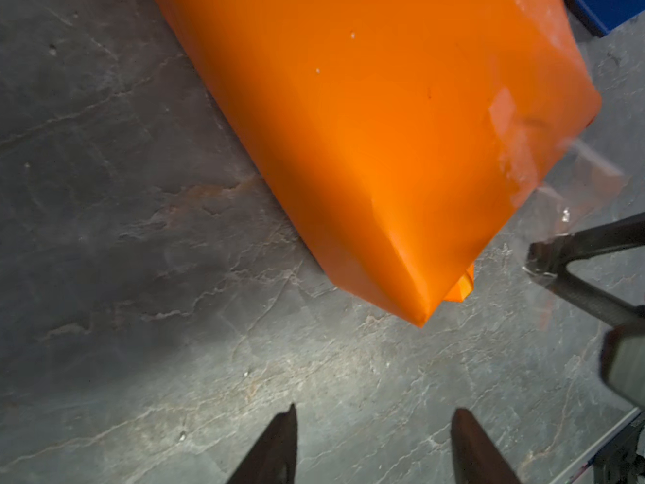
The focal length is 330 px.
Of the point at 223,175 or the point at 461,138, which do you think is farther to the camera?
the point at 223,175

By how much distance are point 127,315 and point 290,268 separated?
6.9cm

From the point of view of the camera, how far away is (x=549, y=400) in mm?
260

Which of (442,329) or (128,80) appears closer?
(128,80)

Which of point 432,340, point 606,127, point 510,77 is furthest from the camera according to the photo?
point 606,127

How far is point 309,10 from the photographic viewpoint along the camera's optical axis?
9.2cm

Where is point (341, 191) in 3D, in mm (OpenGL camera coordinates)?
(7, 14, -100)

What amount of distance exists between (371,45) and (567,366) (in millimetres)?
314

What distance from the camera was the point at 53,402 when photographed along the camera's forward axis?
13.6cm

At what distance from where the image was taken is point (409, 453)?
201 mm

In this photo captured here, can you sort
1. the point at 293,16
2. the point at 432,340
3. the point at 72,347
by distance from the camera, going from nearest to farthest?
the point at 293,16 < the point at 72,347 < the point at 432,340

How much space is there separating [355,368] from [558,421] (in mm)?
223

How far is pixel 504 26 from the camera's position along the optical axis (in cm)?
11.4

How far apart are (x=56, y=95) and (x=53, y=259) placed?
56 millimetres

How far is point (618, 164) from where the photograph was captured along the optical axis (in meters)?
0.301

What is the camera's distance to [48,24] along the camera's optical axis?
5.27 inches

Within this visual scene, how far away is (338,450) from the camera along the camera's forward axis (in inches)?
7.14

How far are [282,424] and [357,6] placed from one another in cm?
11.1

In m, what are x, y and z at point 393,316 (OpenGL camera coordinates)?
(0.045, -0.042, -0.194)

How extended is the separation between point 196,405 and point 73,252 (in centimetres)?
7.6

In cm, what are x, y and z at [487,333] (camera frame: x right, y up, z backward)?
(12.2, -6.3, -22.7)

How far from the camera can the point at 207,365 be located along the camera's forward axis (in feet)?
0.511
